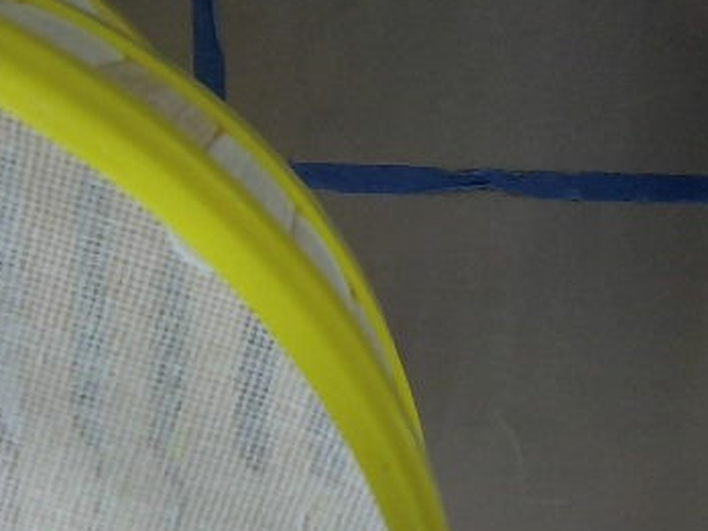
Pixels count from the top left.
The estimated depth of the spot at (245, 450) from the camera is 16 cm.
From the camera, the spot at (507, 414) is more distant than the spot at (373, 355) by 22 cm.
In the real scene, the spot at (324, 371) and the spot at (241, 127) are separated by 4 cm, point to point.
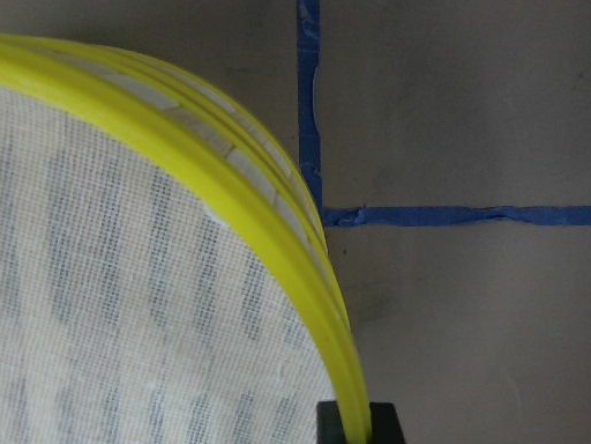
The estimated depth of the spot at (8, 409) from the camera is 17 cm.
From the camera, the spot at (365, 226) is more distant than the spot at (132, 75) by 13 cm.
In the real scene, the spot at (348, 121) and the spot at (169, 285) are separated by 13 cm, point to point.
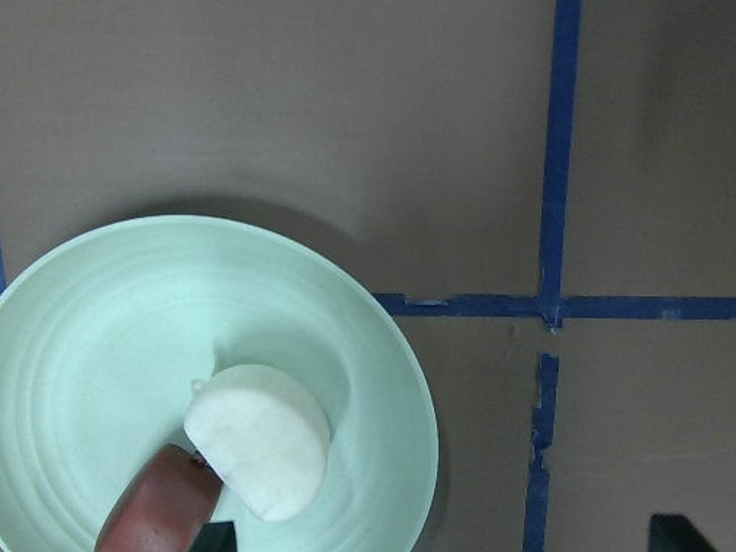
The estimated depth of the spot at (331, 544) from the camera is 31 cm.
In the real scene, the spot at (526, 151) and the spot at (471, 108) are separated by 3 cm, point to point.
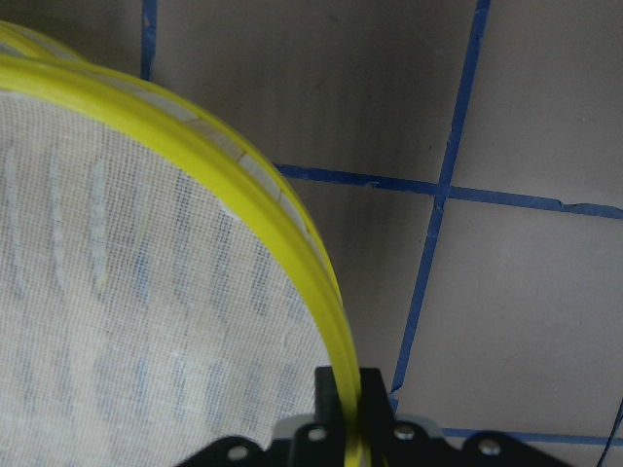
The estimated depth of the spot at (311, 109) from the camera is 34 cm.
In the real scene, the spot at (311, 109) and the spot at (380, 391) are separated by 25 cm, point to point.
